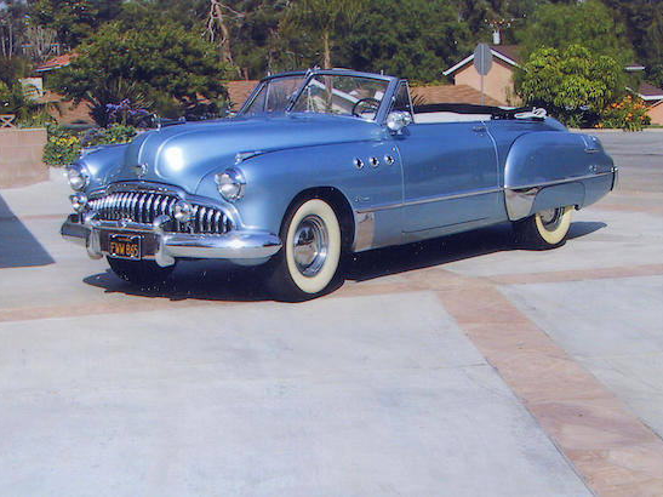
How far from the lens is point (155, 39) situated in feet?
121

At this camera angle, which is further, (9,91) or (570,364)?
(9,91)

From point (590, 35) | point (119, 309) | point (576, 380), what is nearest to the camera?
point (576, 380)

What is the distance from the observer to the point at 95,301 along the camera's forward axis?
25.6 ft

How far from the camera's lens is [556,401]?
529cm

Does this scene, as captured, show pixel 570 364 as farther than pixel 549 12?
No

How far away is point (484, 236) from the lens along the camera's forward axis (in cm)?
1081

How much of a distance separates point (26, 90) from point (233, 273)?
1705 centimetres

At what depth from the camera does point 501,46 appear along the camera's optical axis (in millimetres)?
52984

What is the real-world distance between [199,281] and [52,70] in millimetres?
36664

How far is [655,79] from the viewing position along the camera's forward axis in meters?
62.4

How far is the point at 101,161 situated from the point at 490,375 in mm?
3779

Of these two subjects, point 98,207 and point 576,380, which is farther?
point 98,207

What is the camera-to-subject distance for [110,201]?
7574 mm

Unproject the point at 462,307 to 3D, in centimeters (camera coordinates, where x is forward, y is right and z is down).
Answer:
(735, 90, 40)

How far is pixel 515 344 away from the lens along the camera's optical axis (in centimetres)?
636

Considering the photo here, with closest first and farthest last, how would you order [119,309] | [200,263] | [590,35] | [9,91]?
[119,309] → [200,263] → [9,91] → [590,35]

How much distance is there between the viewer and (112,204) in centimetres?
756

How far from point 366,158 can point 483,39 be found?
57748 millimetres

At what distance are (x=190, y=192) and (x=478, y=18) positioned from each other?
221ft

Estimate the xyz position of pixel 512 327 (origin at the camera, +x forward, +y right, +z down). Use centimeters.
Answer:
(675, 114, 50)

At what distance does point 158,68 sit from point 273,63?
21.4 metres

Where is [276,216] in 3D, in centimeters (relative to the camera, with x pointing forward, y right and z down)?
(718, -37, -22)
